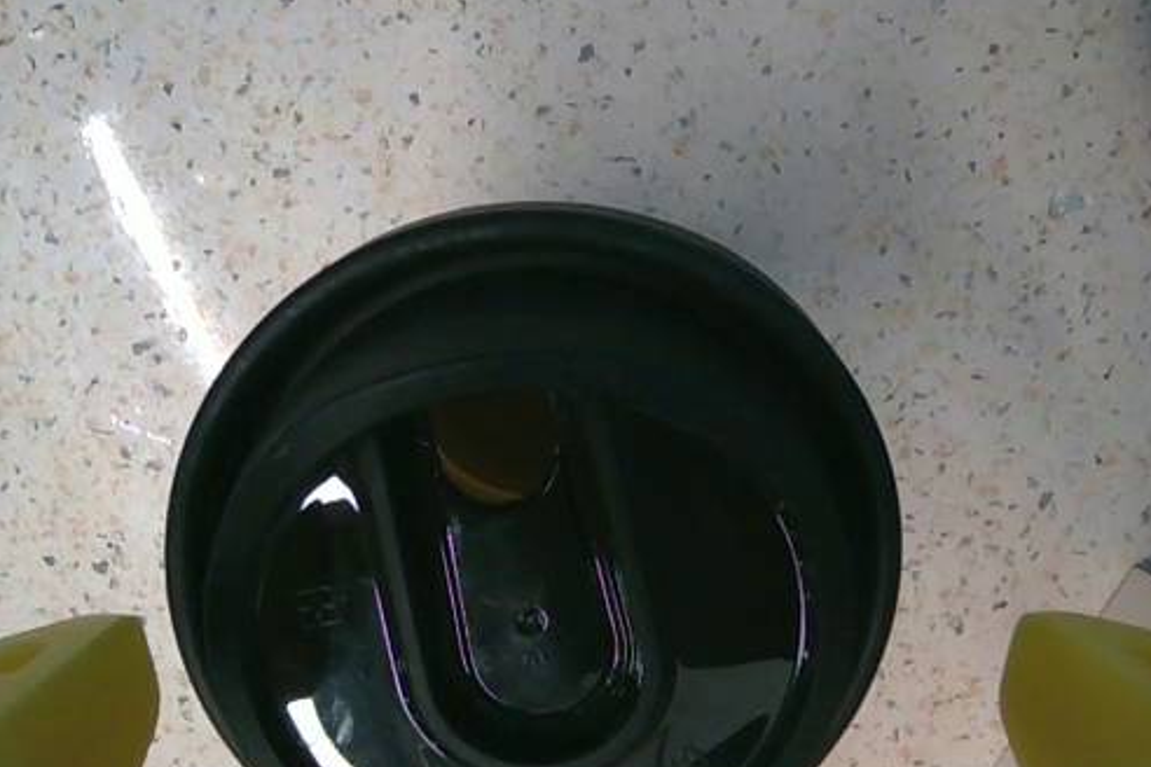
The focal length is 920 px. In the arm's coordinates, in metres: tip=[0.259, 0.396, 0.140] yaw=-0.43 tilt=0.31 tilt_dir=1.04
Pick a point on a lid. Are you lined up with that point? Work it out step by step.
Lid: at (536, 564)
Going straight down, the gripper lands at: (573, 615)
Offset right in the picture ≈ -0.004 m
Offset up in the picture ≈ 0.006 m
Picture right, in the arm's axes = (cos(yaw), sin(yaw)) = (cos(-0.43), sin(-0.43)) = (0.909, -0.417)
Picture up, in the arm's axes = (-sin(yaw), cos(yaw)) = (0.417, 0.909)
Move = offset right × picture right + offset up × picture up = -0.004 × (0.909, -0.417) + 0.006 × (0.417, 0.909) = (-0.001, 0.007) m
Target = tip + move = (0.259, 0.396) + (-0.001, 0.007) = (0.258, 0.403) m
Length of the move = √((-0.001)² + 0.007²) = 0.007 m
Lined up (within 0.02 m)? 0.007 < 0.02, so yes
